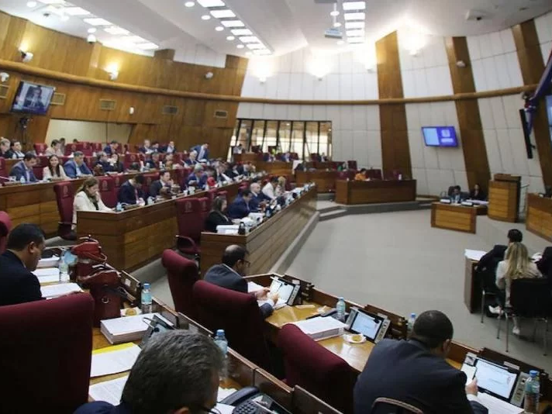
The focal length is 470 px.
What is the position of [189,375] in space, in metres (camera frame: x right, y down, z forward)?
(-0.22, 0.43, 1.20)

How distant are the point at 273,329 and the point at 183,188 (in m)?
6.25

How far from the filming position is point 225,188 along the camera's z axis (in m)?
9.81

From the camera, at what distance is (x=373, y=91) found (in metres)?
16.5

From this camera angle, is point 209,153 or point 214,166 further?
point 209,153

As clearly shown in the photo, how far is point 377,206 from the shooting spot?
46.5 feet

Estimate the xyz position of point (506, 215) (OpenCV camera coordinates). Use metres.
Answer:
(5.67, 0.22, 11.42)

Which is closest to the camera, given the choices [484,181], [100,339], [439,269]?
[100,339]

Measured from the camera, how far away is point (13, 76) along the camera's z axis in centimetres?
1085

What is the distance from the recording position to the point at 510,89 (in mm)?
12156

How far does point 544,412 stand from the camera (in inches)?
84.1

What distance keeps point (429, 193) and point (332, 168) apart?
343 centimetres

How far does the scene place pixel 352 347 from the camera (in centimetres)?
282

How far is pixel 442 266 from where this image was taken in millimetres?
7520

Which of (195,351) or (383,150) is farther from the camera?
(383,150)

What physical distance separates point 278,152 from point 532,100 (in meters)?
9.29

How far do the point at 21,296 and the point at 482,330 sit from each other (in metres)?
4.44

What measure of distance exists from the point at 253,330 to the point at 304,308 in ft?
2.37

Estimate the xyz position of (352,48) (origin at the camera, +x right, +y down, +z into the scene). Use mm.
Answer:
(2653, -5506, 16204)

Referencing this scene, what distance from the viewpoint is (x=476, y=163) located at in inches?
555

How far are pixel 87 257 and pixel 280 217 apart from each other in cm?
428

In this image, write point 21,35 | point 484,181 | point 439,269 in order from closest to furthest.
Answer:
point 439,269, point 21,35, point 484,181

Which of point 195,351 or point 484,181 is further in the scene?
point 484,181
